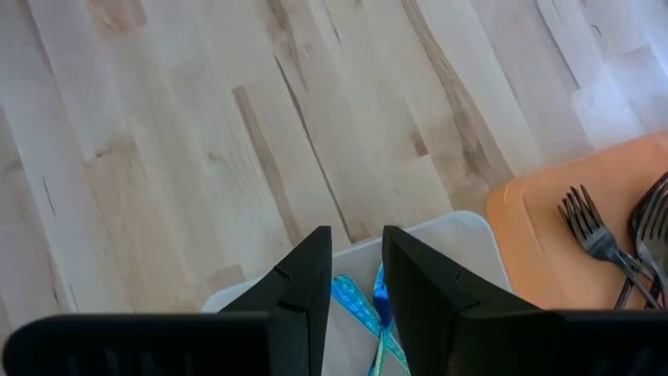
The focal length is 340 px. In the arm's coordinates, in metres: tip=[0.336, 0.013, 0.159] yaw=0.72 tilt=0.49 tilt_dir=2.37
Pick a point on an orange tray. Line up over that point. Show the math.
Orange tray: pixel (559, 278)
Going straight down, the gripper lands at: (354, 235)
Gap right in the picture ≈ 0.164 m
Gap up in the picture ≈ -0.034 m
Picture right, in the arm's axes = (cos(yaw), sin(yaw)) = (cos(0.72), sin(0.72)) = (0.752, 0.659)
Picture up, in the arm's axes = (-sin(yaw), cos(yaw)) = (-0.659, 0.752)
Move = gap right × picture right + gap up × picture up = 0.164 × (0.752, 0.659) + (-0.034) × (-0.659, 0.752) = (0.146, 0.083) m
New position = tip + move = (0.336, 0.013) + (0.146, 0.083) = (0.482, 0.096) m
Length of the move = √(0.146² + 0.083²) = 0.168 m
Lined up before the move (within 0.02 m)? 0.168 ≥ 0.02, so no
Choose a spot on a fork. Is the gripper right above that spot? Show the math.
Fork: pixel (578, 212)
Going straight down, the gripper lands at: (354, 235)
Gap right in the picture ≈ 0.175 m
Gap up in the picture ≈ 0.017 m
Picture right, in the arm's axes = (cos(yaw), sin(yaw)) = (cos(0.72), sin(0.72)) = (0.752, 0.659)
Picture up, in the arm's axes = (-sin(yaw), cos(yaw)) = (-0.659, 0.752)
Move = gap right × picture right + gap up × picture up = 0.175 × (0.752, 0.659) + 0.017 × (-0.659, 0.752) = (0.120, 0.128) m
New position = tip + move = (0.336, 0.013) + (0.120, 0.128) = (0.456, 0.141) m
Length of the move = √(0.120² + 0.128²) = 0.175 m
Lined up (within 0.02 m)? 0.175 ≥ 0.02, so no
